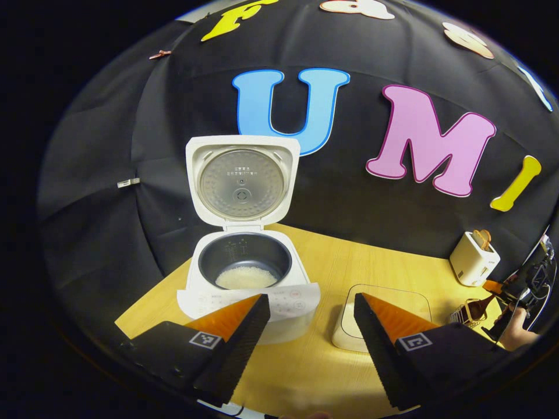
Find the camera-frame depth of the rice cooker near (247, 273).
45.8 cm

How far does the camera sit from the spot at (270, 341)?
28.4 cm

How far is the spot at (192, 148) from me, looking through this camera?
32.9 cm

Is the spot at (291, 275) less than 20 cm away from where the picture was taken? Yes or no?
no

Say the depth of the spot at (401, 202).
48.0 cm

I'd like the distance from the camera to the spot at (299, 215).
67.4 cm

